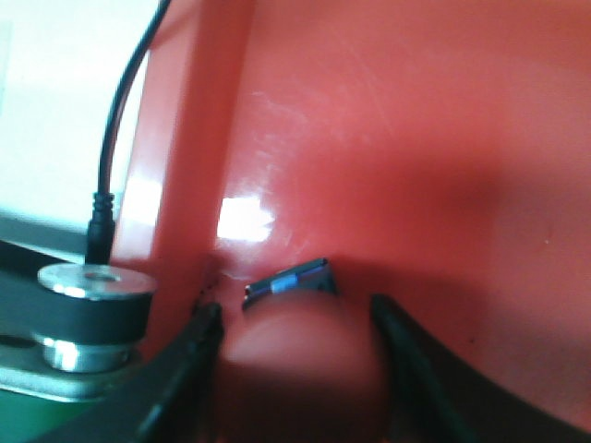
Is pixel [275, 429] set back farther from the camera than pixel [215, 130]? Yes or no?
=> No
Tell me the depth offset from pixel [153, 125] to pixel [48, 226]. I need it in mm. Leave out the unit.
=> 34
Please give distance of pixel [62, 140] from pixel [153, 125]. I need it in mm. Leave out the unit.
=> 56
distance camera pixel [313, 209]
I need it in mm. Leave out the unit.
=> 173
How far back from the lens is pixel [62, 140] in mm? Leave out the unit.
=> 175
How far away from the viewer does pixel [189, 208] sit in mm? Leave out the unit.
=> 155
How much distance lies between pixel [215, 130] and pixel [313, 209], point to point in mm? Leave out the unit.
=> 46
